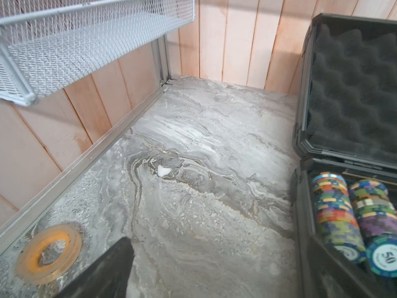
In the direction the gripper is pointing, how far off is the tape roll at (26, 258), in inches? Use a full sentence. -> The approach depth from the fingertips to the tape roll at (26, 258) is about 1.8 inches.
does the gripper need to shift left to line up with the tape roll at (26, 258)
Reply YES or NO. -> YES
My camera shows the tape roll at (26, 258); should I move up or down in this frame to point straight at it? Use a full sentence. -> In the gripper's camera frame, the direction toward the tape roll at (26, 258) is down.
